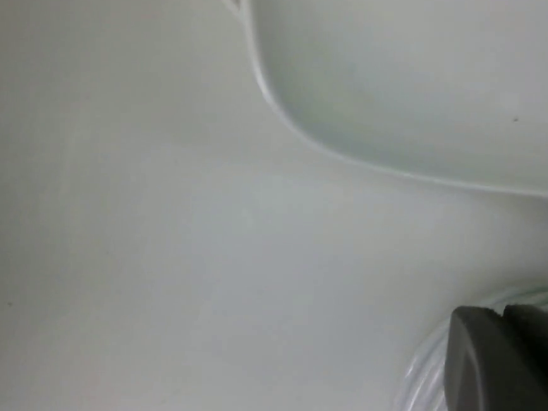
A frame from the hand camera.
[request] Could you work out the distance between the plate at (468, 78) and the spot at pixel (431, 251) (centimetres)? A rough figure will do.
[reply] 7cm
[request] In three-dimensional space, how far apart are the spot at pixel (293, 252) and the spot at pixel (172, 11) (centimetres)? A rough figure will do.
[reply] 10cm
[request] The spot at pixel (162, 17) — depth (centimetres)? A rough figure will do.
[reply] 19cm
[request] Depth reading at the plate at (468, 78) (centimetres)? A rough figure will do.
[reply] 20cm
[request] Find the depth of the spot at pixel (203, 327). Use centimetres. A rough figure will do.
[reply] 21cm
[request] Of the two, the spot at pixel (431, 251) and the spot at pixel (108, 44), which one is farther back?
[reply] The spot at pixel (431, 251)
